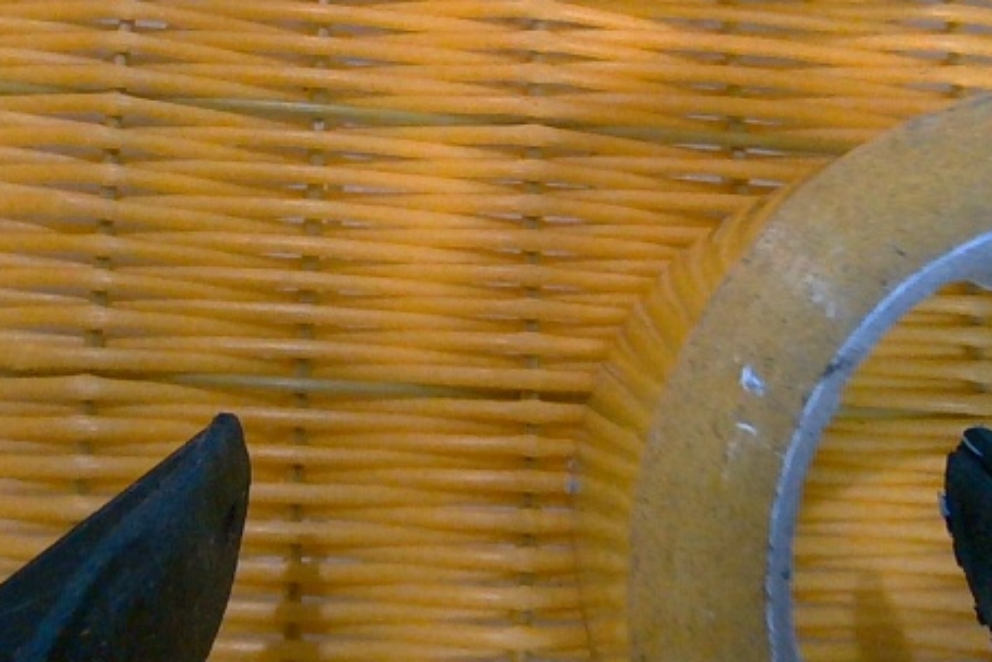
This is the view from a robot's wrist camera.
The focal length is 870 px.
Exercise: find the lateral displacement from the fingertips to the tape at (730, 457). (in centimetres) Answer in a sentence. The horizontal offset in the image from the tool tip to the tape at (730, 457) is 1.3 centimetres to the right.
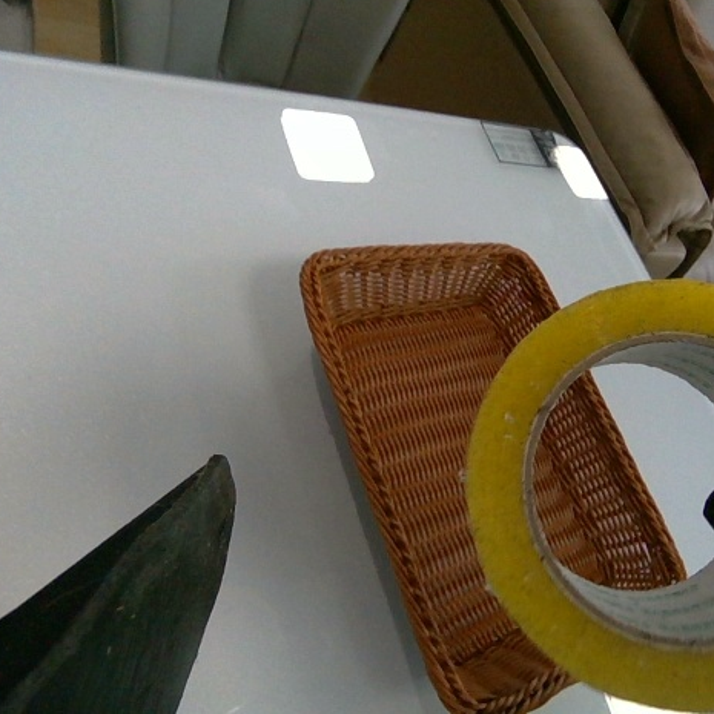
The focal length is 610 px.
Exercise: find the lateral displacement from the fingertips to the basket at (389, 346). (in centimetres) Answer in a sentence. The horizontal offset in the image from the tool tip to the basket at (389, 346) is 3.3 centimetres to the left.
